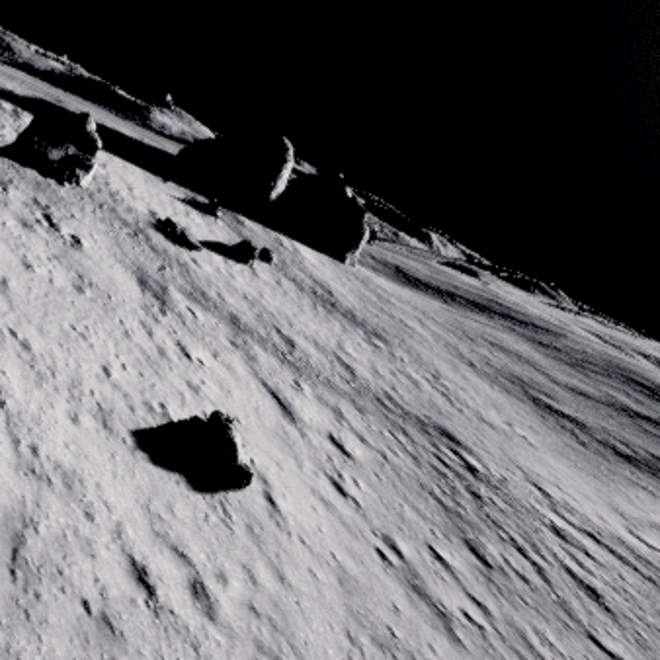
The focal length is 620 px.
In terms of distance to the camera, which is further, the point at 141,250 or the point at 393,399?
the point at 393,399

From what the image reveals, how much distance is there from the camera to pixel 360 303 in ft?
150

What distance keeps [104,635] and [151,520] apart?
259 centimetres

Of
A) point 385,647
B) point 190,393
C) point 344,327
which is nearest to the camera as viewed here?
point 385,647

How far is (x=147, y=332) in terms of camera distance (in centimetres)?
1768

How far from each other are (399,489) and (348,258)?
41643 millimetres

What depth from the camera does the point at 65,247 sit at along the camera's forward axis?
19132 millimetres

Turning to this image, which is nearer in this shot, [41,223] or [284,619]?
[284,619]

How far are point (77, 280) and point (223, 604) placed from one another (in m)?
10.7

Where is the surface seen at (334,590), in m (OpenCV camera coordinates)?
(0.05, 4.85, 12.74)

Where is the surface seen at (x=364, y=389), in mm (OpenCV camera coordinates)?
(1372, 2340, 27024)

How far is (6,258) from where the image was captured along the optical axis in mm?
15758

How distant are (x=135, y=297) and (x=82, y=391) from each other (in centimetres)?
692

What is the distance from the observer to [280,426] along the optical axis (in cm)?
1796

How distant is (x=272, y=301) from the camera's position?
1212 inches

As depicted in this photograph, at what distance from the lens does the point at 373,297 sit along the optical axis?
51.1 meters

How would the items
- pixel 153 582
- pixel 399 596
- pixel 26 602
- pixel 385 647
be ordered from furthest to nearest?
pixel 399 596 > pixel 385 647 > pixel 153 582 > pixel 26 602

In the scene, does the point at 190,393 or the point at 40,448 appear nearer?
the point at 40,448

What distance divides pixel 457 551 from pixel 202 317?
10.9 meters

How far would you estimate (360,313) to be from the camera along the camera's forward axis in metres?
42.9

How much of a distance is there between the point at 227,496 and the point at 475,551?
8582 mm

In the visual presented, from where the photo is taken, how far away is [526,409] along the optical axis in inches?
1679

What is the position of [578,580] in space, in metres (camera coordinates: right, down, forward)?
(7.56, 7.50, 20.99)
